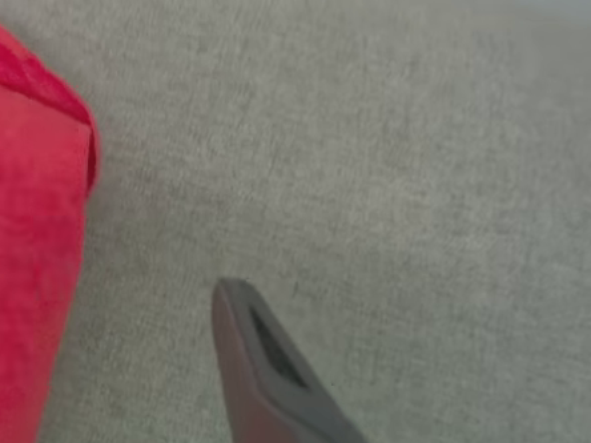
(1) Is the spot at (429, 174) less than 90 millimetres out from the lens? (Y/N)
Solution: N
(2) Is the spot at (435, 236) less than 300 millimetres out from the lens? (Y/N)
Solution: Y
(3) Is the spot at (113, 286) less than 400 millimetres out from the lens? (Y/N)
Solution: Y
(4) Is the spot at (304, 277) less than 80 millimetres out from the lens? (Y/N)
Solution: N
(5) Is the spot at (535, 278) less than 160 millimetres out from the lens? (Y/N)
Solution: N
(6) Is the spot at (56, 252) less than 200 millimetres out from the lens? (Y/N)
Solution: Y
(7) Please tell me the depth of the spot at (3, 188) as seen from the camera. Answer in a sentence.
Solution: From the lens, the spot at (3, 188) is about 162 millimetres away.
(8) How far is the spot at (535, 278) located from the spot at (435, 236)? Answer in a sentence.
Solution: The actual distance between the spot at (535, 278) and the spot at (435, 236) is close to 29 millimetres.
